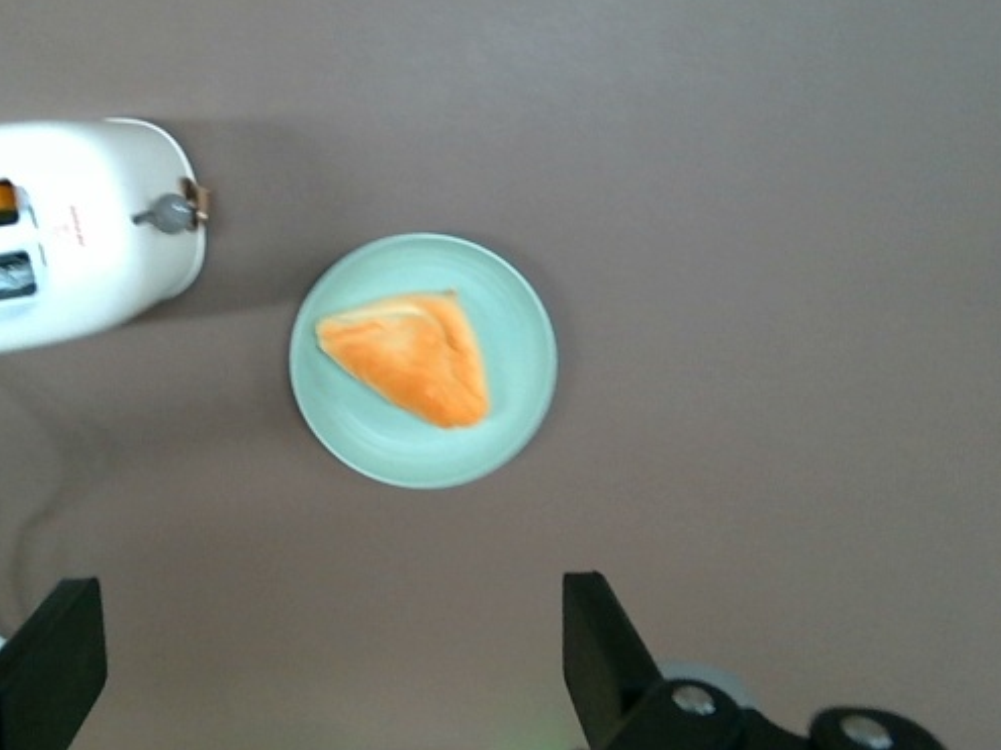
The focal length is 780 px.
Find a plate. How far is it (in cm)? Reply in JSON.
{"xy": [373, 435], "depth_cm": 61.8}
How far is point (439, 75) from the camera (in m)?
0.570
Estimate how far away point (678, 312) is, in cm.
60.2
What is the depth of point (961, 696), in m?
0.666
